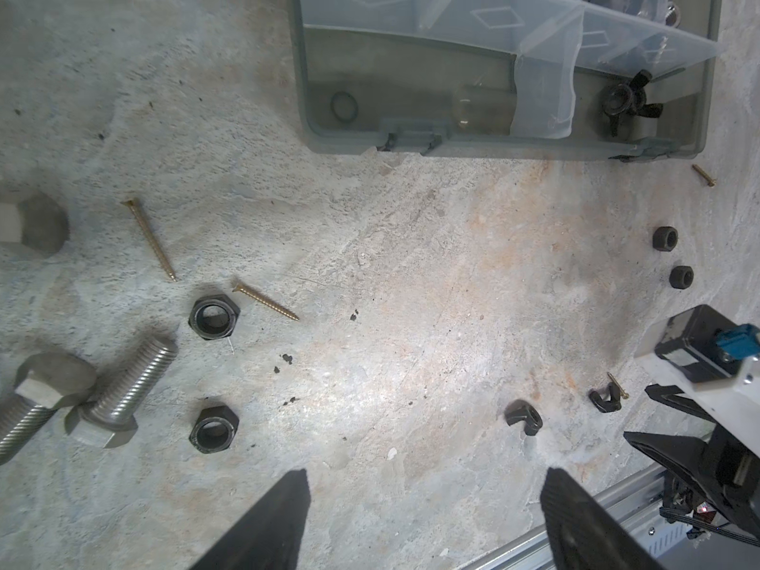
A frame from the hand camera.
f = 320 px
how far is the bolts at x=126, y=389 off the gripper centerline, left or right in cm? Answer: About 14.2 cm to the left.
How far forward must the end effector still travel before its fingertips come level with the bolts at x=126, y=389 in cm? Answer: About 6.1 cm along the axis.
